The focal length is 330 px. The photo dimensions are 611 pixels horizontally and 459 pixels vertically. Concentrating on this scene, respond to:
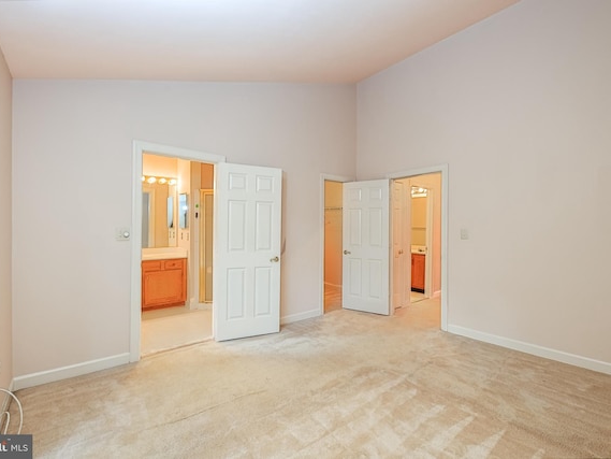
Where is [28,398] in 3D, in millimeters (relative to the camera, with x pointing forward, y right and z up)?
(2301, -1971, -1199)

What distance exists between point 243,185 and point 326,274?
13.0 ft

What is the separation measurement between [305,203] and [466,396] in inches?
109

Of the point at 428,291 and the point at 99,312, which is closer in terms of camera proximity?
the point at 99,312

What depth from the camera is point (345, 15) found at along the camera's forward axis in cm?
255

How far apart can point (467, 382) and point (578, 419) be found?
68cm

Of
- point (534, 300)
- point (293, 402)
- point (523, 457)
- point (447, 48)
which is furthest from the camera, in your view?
point (447, 48)

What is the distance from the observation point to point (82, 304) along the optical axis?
2701 mm

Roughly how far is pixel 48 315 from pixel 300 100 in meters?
3.51

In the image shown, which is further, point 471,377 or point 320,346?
point 320,346

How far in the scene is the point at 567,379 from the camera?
2687 millimetres

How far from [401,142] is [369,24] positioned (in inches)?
72.5

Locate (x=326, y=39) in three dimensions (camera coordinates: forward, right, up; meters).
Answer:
(2.87, 0.19, 1.67)

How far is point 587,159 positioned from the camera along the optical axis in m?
2.92

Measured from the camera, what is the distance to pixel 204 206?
501 cm

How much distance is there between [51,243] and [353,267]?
360cm

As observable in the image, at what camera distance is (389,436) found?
6.28 feet

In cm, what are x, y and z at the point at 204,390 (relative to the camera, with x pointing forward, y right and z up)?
(244, -76, -121)

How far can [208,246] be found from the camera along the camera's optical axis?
16.6 ft

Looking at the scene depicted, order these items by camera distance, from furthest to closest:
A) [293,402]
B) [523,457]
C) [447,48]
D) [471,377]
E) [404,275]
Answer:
[404,275] → [447,48] → [471,377] → [293,402] → [523,457]

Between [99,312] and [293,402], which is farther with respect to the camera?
[99,312]

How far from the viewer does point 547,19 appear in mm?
3168

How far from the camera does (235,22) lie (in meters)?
2.21
